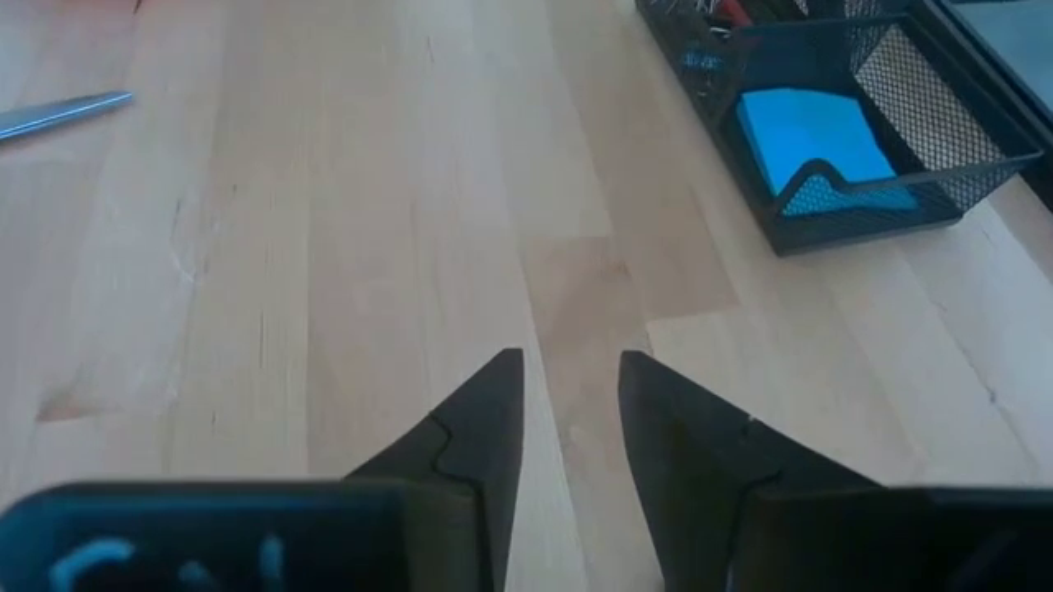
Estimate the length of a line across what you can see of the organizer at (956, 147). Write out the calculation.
Real span: about 11.9 cm
Edges: (721, 153), (929, 37)
Apparent span = sqrt((929 - 721)^2 + (153 - 37)^2) = 238 px
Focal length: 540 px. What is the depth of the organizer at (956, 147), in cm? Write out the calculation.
Distance from the camera = focal length * real span / apparent span = 540 * 11.9 / 238 = 27.0 cm
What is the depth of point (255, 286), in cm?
22.8
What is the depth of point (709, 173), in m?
0.281
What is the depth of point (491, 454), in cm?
6.6
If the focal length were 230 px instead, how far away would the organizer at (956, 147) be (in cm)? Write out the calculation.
Distance from the camera = focal length * real span / apparent span = 230 * 11.9 / 238 = 11.5 cm
